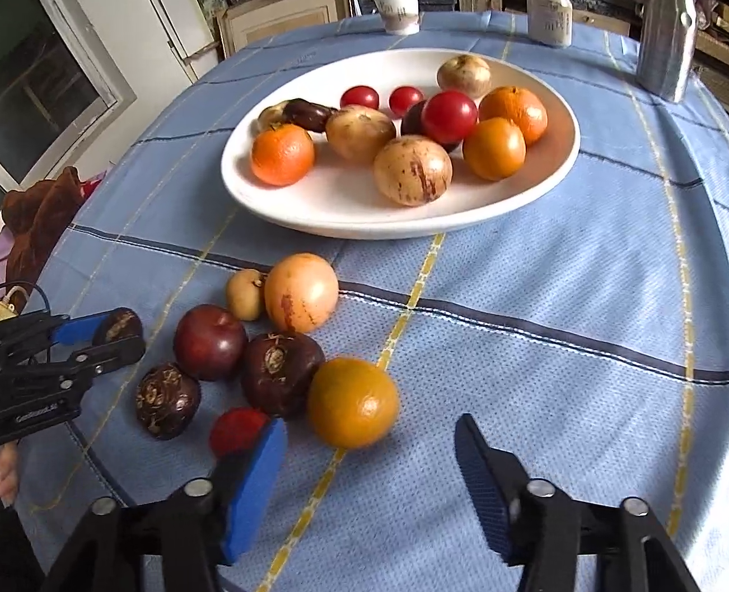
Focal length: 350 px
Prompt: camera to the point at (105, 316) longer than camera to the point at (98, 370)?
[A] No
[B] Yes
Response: B

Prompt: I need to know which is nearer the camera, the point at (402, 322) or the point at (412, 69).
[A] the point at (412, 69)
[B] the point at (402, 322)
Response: B

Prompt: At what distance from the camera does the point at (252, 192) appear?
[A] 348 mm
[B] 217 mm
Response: B

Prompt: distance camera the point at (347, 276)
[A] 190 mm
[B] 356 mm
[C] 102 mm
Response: A

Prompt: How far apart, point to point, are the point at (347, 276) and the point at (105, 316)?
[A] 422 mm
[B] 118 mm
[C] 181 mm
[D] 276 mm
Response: C

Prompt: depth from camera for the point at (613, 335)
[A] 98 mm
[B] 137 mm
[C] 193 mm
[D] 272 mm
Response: B

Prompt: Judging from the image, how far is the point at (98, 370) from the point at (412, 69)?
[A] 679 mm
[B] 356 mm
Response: B

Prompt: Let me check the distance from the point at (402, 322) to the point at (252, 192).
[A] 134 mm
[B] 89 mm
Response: A

